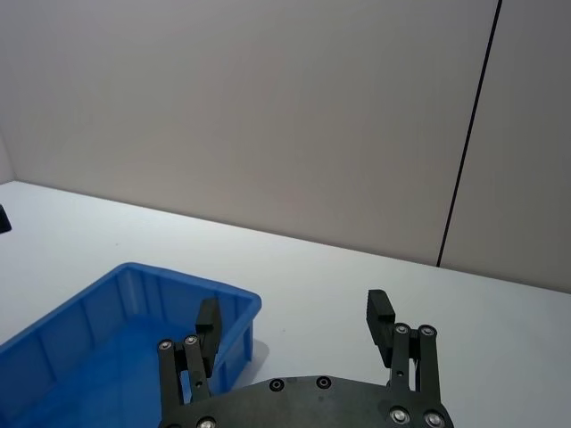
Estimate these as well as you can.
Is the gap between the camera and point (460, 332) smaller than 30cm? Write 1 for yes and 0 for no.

0

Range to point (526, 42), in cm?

It's roughly 40.9cm from the lens.

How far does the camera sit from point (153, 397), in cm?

It's 32.3cm away.

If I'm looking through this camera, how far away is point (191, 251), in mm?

571mm.

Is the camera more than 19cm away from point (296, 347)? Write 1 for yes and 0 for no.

1

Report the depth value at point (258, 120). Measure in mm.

The depth is 574mm.

